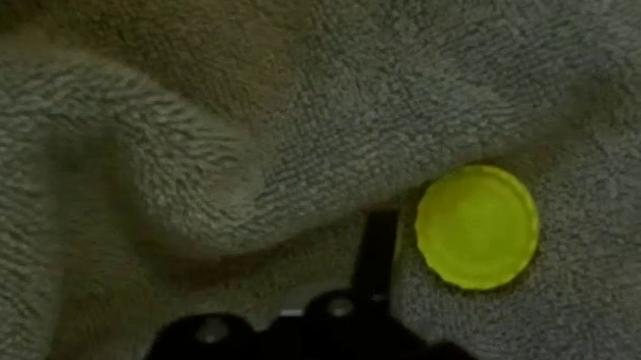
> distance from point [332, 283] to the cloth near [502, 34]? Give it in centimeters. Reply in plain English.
The real-world distance between point [332, 283] and the cloth near [502, 34] is approximately 7.4 cm.
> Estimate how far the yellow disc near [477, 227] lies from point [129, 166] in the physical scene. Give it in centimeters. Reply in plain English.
The yellow disc near [477, 227] lies at a distance from point [129, 166] of about 8.0 cm.
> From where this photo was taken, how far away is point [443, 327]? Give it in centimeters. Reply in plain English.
Seen from the camera, point [443, 327] lies at a depth of 18.1 cm.
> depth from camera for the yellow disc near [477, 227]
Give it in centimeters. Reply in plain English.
The distance between the lens and the yellow disc near [477, 227] is 18.0 cm.
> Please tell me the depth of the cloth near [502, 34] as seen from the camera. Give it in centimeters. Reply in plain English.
The camera sees the cloth near [502, 34] at a depth of 17.1 cm.
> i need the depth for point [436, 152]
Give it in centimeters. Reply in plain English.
Point [436, 152] sits 17.6 cm from the camera.
